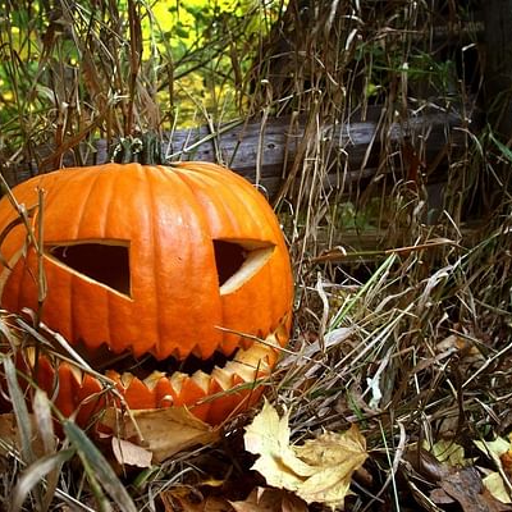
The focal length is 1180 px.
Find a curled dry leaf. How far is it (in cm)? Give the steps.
Pixel: (163, 430)
Opposite edges: (103, 420), (218, 437)
Size in the image = sqrt((218 - 103)**2 + (437 - 420)**2) = 116 px
Actual size ~ 10.9 cm
Distance = focal length * actual size / size in the image = 1180 * 10.9 / 116 = 110.9 cm
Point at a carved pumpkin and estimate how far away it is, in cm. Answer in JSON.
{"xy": [145, 283], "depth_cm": 113.7}
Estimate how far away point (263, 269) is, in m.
1.206
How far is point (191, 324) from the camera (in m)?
1.148
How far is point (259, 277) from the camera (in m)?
1.198
